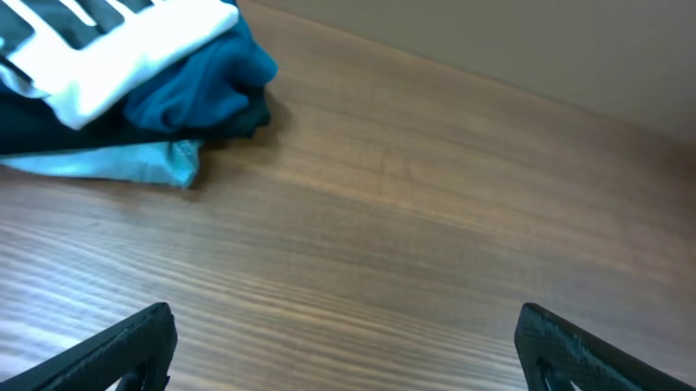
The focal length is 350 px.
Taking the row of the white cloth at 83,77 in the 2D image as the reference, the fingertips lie below it.
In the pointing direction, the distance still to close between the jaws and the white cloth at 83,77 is 203 mm.
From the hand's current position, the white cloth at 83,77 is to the left.
